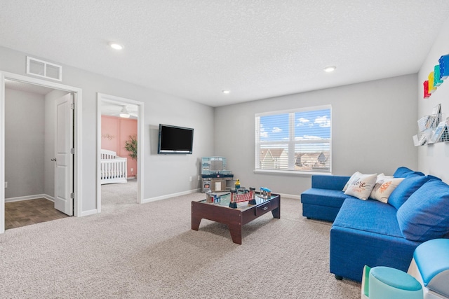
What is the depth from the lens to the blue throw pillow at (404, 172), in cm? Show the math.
Edges: (394, 172), (413, 171)
Physical span across the line of sight ≈ 27.5 cm
Span in pixels = √((413 − 394)² + (172 − 171)²) = 19 px
Focal length ≈ 220 px
Depth = focal length × physical span / span in pixels = 220 × 27.5 / 19 = 318.4 cm
